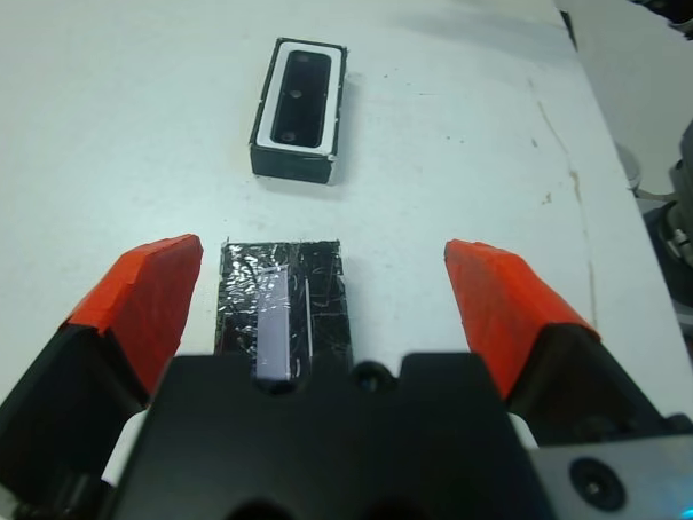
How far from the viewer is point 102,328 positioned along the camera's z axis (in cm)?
7.0

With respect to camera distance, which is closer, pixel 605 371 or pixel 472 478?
pixel 472 478

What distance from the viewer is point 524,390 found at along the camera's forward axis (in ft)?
0.275

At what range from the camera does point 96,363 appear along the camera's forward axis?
0.071 metres

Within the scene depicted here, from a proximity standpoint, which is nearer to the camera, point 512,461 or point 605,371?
point 512,461

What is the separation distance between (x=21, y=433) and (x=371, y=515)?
5.8 cm

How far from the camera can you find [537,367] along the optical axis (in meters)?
0.080

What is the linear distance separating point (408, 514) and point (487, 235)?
20.5 cm

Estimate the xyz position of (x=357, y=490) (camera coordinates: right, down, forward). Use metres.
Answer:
(0.001, 0.029, 0.041)

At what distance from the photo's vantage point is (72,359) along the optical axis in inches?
2.56

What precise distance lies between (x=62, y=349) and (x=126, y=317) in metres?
0.015

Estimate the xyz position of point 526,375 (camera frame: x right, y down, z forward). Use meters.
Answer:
(0.042, 0.027, 0.082)

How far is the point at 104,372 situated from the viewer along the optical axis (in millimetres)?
73

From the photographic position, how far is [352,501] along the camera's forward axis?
0.133 ft

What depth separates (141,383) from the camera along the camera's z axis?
8.1 cm
